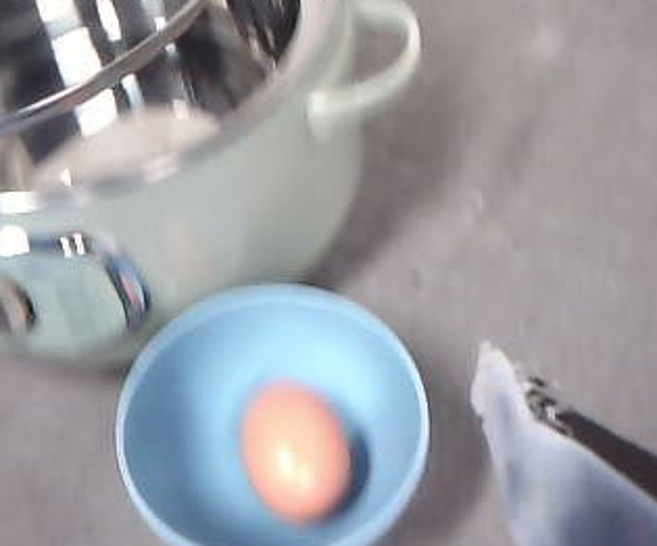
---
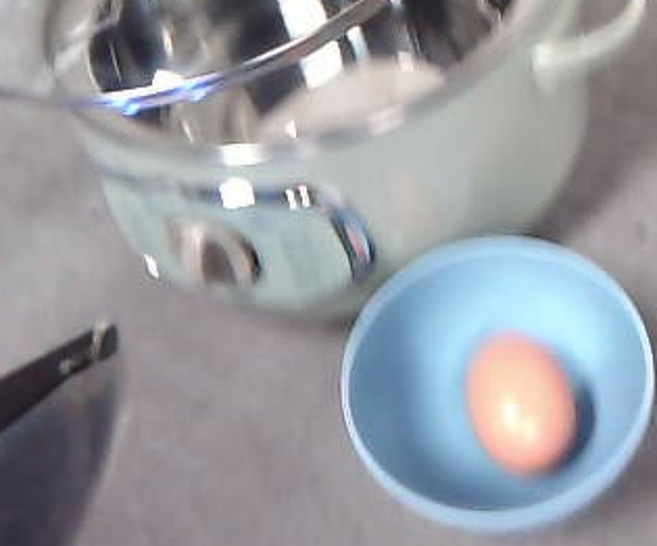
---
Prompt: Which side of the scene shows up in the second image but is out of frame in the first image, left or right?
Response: left

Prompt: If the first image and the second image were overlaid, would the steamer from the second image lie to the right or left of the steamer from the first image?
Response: right

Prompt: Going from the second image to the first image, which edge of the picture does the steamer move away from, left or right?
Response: right

